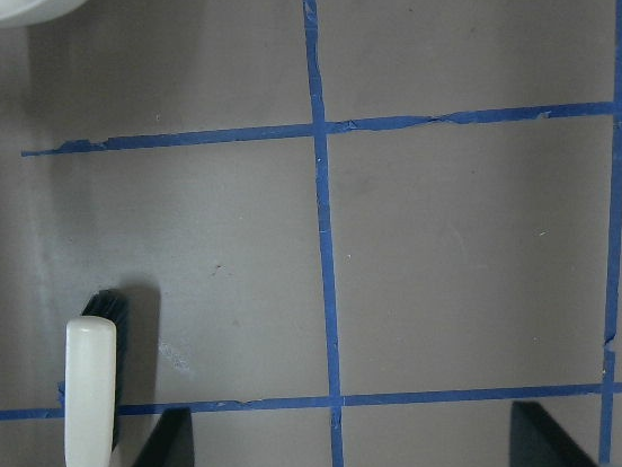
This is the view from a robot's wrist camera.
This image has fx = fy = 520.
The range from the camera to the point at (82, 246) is 45cm.
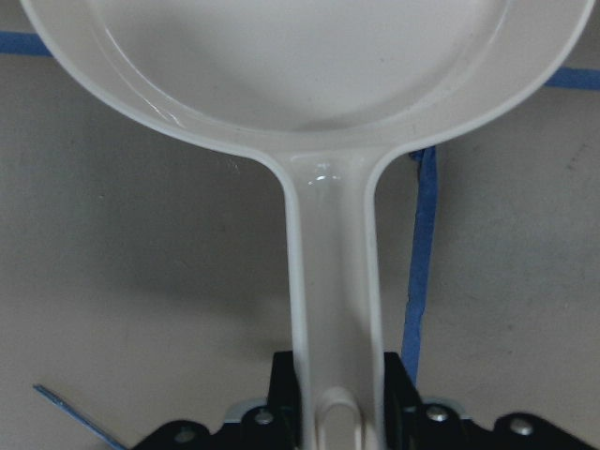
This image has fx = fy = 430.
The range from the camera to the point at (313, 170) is 15cm.
